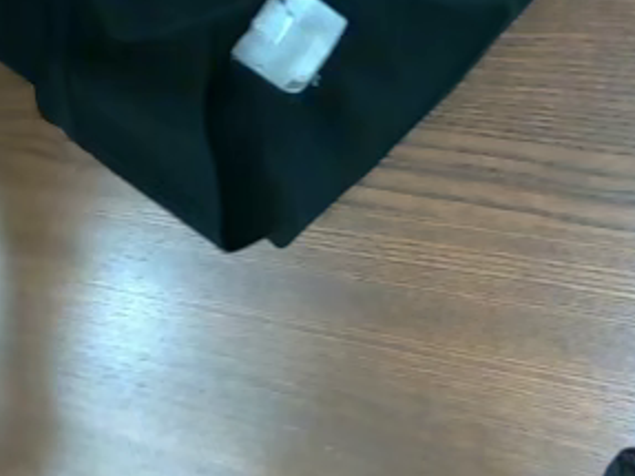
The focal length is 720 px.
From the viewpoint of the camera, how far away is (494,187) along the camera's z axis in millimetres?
281

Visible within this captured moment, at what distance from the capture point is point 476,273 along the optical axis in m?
0.30

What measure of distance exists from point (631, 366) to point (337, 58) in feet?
0.55

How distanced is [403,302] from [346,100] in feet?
0.33

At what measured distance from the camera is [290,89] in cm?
25.7

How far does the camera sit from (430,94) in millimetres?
254

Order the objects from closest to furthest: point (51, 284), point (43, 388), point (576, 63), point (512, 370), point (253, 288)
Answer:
point (576, 63) → point (512, 370) → point (253, 288) → point (51, 284) → point (43, 388)

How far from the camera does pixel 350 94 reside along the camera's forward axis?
255 mm

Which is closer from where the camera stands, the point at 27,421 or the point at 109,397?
the point at 109,397

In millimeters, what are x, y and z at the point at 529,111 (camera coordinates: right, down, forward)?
(76, -46, 264)

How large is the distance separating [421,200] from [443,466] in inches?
5.37

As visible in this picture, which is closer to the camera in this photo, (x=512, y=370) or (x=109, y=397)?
(x=512, y=370)

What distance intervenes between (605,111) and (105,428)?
12.95 inches

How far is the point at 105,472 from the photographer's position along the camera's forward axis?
17.69 inches

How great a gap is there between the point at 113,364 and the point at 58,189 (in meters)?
0.11

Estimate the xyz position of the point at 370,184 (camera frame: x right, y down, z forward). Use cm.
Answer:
(2.1, -2.2, 29.9)

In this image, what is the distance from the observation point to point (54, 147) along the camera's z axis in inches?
13.76

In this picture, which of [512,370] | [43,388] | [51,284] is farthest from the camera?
[43,388]

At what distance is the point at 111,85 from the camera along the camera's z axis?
0.831ft

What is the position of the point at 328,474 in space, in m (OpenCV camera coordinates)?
(0.005, 0.123, 0.379)

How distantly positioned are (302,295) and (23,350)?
0.655 ft

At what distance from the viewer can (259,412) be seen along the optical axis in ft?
1.24

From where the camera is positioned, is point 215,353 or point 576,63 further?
point 215,353
